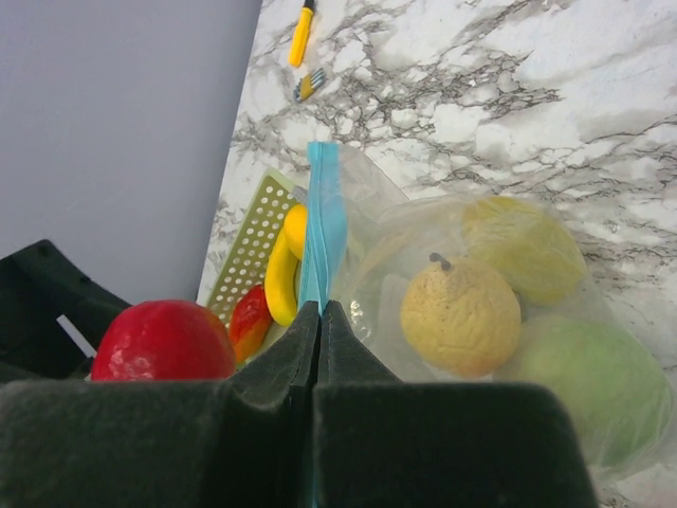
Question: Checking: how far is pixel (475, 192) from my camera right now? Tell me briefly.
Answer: The distance from the camera to pixel (475, 192) is 15.3 in.

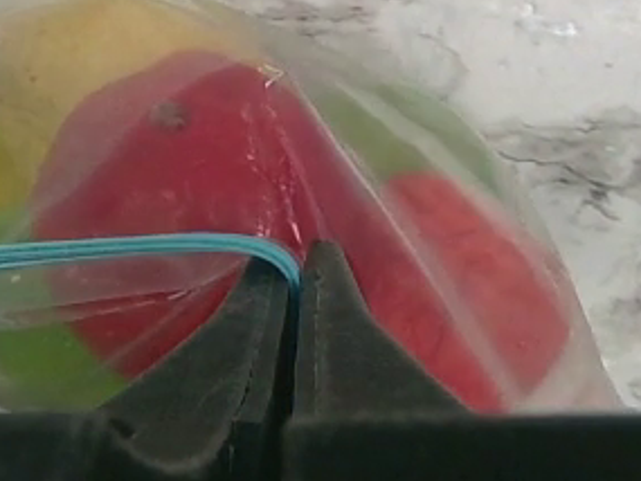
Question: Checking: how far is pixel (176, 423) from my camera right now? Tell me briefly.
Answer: The distance from the camera to pixel (176, 423) is 3.2 in.

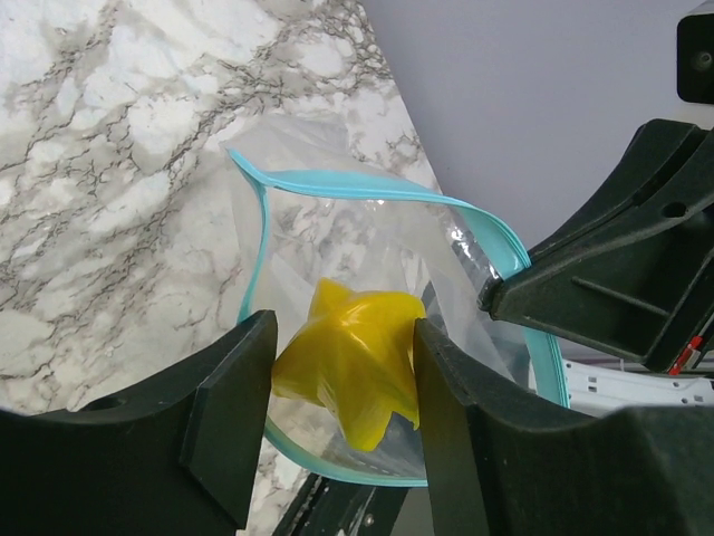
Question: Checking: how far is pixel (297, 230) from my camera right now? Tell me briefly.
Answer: The distance from the camera to pixel (297, 230) is 17.7 in.

